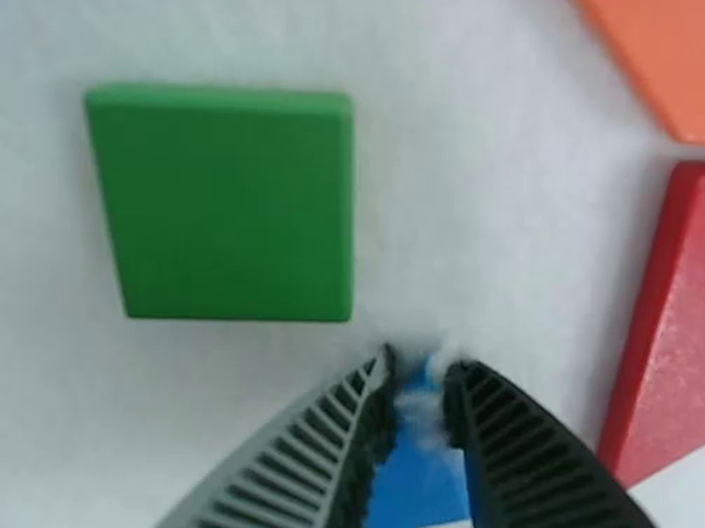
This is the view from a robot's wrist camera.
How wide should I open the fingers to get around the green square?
About 3.8 centimeters.
